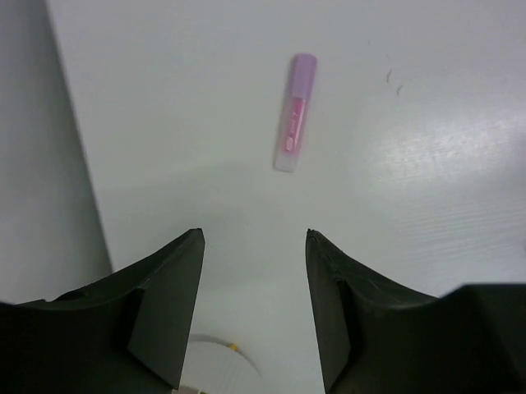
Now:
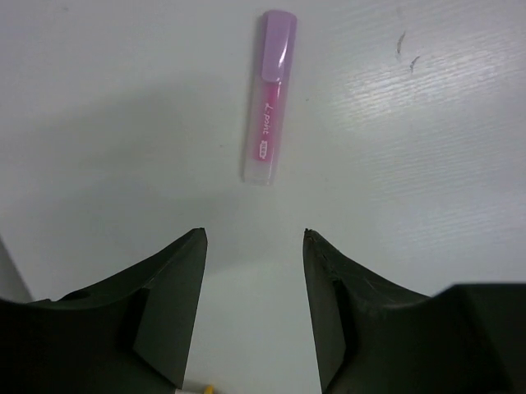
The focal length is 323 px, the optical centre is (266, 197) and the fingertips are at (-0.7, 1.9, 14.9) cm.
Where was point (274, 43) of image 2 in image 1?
[301, 74]
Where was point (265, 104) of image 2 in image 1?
[292, 113]
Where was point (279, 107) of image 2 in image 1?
[302, 116]
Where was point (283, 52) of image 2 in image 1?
[307, 80]
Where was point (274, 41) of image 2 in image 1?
[301, 72]
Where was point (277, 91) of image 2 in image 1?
[302, 105]
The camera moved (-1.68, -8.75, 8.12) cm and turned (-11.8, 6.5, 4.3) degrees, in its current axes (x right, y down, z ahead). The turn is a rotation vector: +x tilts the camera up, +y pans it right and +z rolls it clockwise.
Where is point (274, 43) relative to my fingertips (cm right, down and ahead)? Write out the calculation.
Match in image 1: (301, 74)
Lens distortion: small
Corrected for the turn = (301, 74) rotated by (11.8, -6.5, -4.3) degrees = (253, -10)
Parallax in y = -10 − 43 = -53 px
Pixels from centre = -10 − 197 = -207 px
Depth = (focal length × move down − pixels from centre × move ahead) ÷ parallax = (323 × (-8.75) − (-207) × 8.12) ÷ (-53) = (-2826.25 − (-1680.84)) ÷ (-53) = -1145.41 ÷ (-53) = 21.6 cm
Right of the camera = (x − centre x) × depth ÷ focal length = (274 − 266) × 21.6 ÷ 323 = 0.5 cm
Down from the camera = (y − centre y) × depth ÷ focal length = (43 − 197) × 21.6 ÷ 323 = -10.3 cm
From the fingertips = (right, down, depth) − fingertips = (0.5, -10.3, 21.6) − (-0.7, 1.9, 14.9) = (1.2, -12.2, 6.7) cm
Between the fingers? no
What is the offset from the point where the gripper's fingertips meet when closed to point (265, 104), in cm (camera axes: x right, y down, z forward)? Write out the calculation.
Match in image 1: (292, 113)
Lens distortion: small
Corrected for the turn = (292, 113) rotated by (11.8, -6.5, -4.3) degrees = (246, 37)
Parallax in y = 37 − 104 = -67 px
Pixels from centre = 37 − 197 = -160 px
Depth = (focal length × move down − pixels from centre × move ahead) ÷ parallax = (323 × (-8.75) − (-160) × 8.12) ÷ (-67) = (-2826.25 − (-1299.2)) ÷ (-67) = -1527.05 ÷ (-67) = 22.8 cm
Right of the camera = (x − centre x) × depth ÷ focal length = (265 − 266) × 22.8 ÷ 323 = -0.1 cm
Down from the camera = (y − centre y) × depth ÷ focal length = (104 − 197) × 22.8 ÷ 323 = -6.6 cm
From the fingertips = (right, down, depth) − fingertips = (-0.1, -6.6, 22.8) − (-0.7, 1.9, 14.9) = (0.6, -8.5, 7.9) cm
Between the fingers? no
